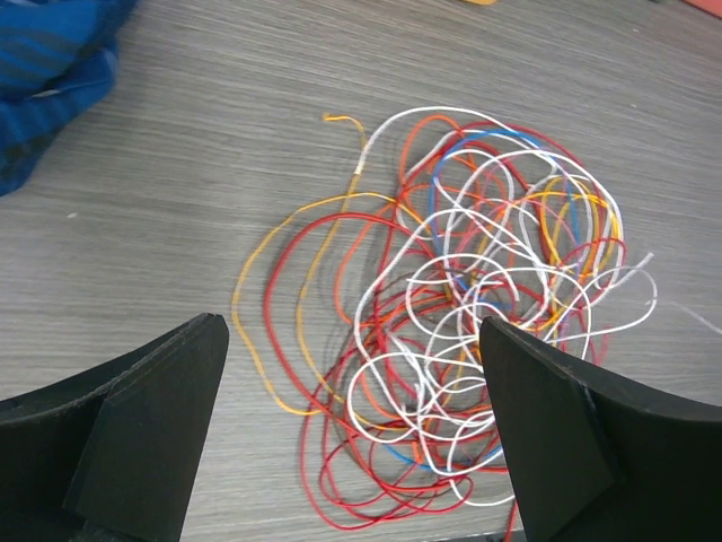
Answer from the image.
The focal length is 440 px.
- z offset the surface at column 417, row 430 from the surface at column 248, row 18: 4.5 centimeters
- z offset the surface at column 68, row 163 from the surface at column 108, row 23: 5.6 centimeters
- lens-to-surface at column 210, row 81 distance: 26.7 centimeters
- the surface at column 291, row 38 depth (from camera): 28.2 centimeters
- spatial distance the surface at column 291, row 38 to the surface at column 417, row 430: 27.8 centimeters
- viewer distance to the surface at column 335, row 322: 30.1 centimeters
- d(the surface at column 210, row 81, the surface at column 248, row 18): 4.7 centimeters
